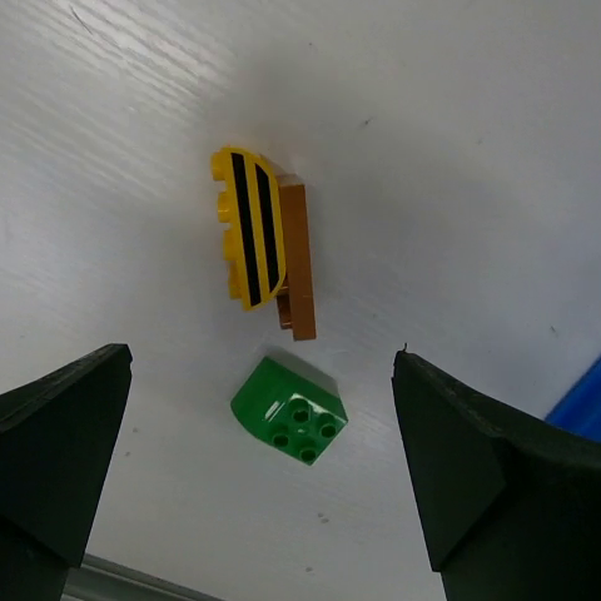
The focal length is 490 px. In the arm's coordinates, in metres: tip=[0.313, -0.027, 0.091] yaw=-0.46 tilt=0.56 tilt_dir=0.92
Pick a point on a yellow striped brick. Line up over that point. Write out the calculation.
Yellow striped brick: at (251, 228)
Where the gripper would land: (249, 306)
Offset right in the image ≈ 0.001 m
Offset up in the image ≈ 0.030 m
Image right, in the arm's axes = (cos(yaw), sin(yaw)) = (cos(-0.46), sin(-0.46)) = (0.896, -0.444)
Image up, in the arm's axes = (-sin(yaw), cos(yaw)) = (0.444, 0.896)
Move = offset right · image right + offset up · image up = 0.001 · (0.896, -0.444) + 0.030 · (0.444, 0.896) = (0.014, 0.026) m
Target = tip + move = (0.313, -0.027) + (0.014, 0.026) = (0.327, -0.001) m
Distance to move = √(0.014² + 0.026²) = 0.030 m
Lined up before the move (within 0.02 m)? 0.030 ≥ 0.02, so no
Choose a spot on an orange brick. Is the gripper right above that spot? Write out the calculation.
Orange brick: at (299, 262)
Where the gripper would land: (249, 306)
Offset right in the image ≈ 0.019 m
Offset up in the image ≈ 0.017 m
Image right, in the arm's axes = (cos(yaw), sin(yaw)) = (cos(-0.46), sin(-0.46)) = (0.896, -0.444)
Image up, in the arm's axes = (-sin(yaw), cos(yaw)) = (0.444, 0.896)
Move = offset right · image right + offset up · image up = 0.019 · (0.896, -0.444) + 0.017 · (0.444, 0.896) = (0.025, 0.007) m
Target = tip + move = (0.313, -0.027) + (0.025, 0.007) = (0.338, -0.020) m
Distance to move = √(0.025² + 0.007²) = 0.026 m
Lined up (within 0.02 m)? 0.026 ≥ 0.02, so no
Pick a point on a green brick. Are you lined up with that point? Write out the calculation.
Green brick: at (289, 408)
Where the gripper would land: (249, 306)
Offset right in the image ≈ 0.018 m
Offset up in the image ≈ -0.057 m
Image right, in the arm's axes = (cos(yaw), sin(yaw)) = (cos(-0.46), sin(-0.46)) = (0.896, -0.444)
Image up, in the arm's axes = (-sin(yaw), cos(yaw)) = (0.444, 0.896)
Move = offset right · image right + offset up · image up = 0.018 · (0.896, -0.444) + (-0.057) · (0.444, 0.896) = (-0.009, -0.059) m
Target = tip + move = (0.313, -0.027) + (-0.009, -0.059) = (0.304, -0.086) m
Distance to move = √((-0.009)² + (-0.059)²) = 0.060 m
Lined up (within 0.02 m)? 0.060 ≥ 0.02, so no
